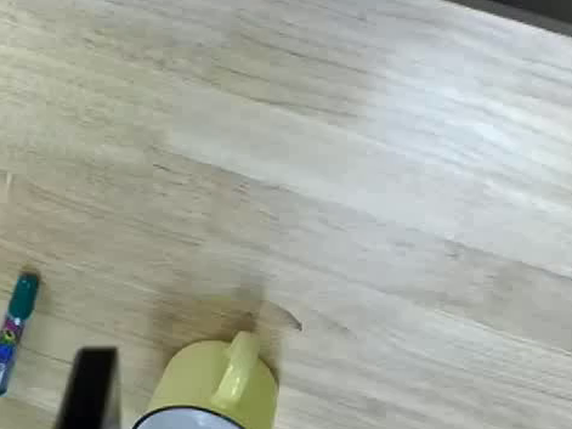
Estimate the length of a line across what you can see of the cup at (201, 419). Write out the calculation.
Real span ≈ 8.4 cm
Edges: (146, 412), (271, 428)
Span in pixels = √((271 − 146)² + (428 − 412)²) = 126 px
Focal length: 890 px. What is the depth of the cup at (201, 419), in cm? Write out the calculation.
Distance from the camera = focal length × real span / span in pixels = 890 × 8.4 / 126 = 59.3 cm
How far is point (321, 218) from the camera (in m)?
0.575
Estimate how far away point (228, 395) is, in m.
0.574
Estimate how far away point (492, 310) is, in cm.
57.9
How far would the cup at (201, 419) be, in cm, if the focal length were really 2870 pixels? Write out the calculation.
Distance from the camera = focal length × real span / span in pixels = 2870 × 8.4 / 126 = 191.3 cm
